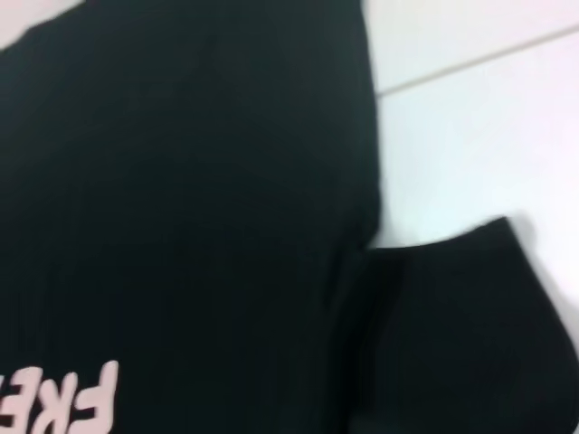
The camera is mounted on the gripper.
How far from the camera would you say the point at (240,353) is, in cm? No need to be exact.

30

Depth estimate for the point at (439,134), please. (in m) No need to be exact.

0.31

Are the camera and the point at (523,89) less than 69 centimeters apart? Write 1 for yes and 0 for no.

1

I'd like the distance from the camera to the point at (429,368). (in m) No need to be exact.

0.25

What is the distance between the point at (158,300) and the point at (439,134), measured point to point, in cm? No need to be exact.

20

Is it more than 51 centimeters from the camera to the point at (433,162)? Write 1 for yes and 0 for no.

0

